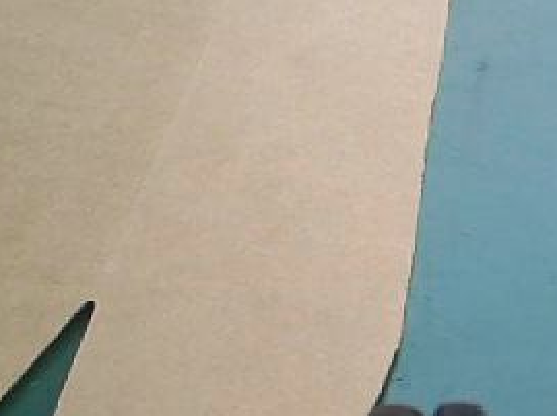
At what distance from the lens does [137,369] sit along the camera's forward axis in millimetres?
320

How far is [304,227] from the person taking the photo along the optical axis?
1.190ft

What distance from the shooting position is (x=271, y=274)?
34.7 cm

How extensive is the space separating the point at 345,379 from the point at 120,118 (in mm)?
146

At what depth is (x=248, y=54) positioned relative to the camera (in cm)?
43.1

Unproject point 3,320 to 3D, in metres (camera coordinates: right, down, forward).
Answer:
(-0.085, 0.035, 0.332)

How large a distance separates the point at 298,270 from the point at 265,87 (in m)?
0.10

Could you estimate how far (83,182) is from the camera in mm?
376

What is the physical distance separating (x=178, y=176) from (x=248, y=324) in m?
0.07

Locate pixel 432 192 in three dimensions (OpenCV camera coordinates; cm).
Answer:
(5.7, -0.6, 37.7)

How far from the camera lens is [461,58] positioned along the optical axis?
435 millimetres

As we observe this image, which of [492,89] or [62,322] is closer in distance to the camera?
[62,322]

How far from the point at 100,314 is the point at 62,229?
0.131 feet

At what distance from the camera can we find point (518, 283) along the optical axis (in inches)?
13.66

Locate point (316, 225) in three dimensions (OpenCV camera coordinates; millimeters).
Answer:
(14, 6, 364)

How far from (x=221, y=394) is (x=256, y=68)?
0.16m

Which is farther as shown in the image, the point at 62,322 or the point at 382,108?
the point at 382,108

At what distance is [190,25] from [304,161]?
95 millimetres

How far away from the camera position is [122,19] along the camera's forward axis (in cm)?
44.5

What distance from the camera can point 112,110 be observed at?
40.3 cm

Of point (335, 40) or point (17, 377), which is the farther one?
point (335, 40)
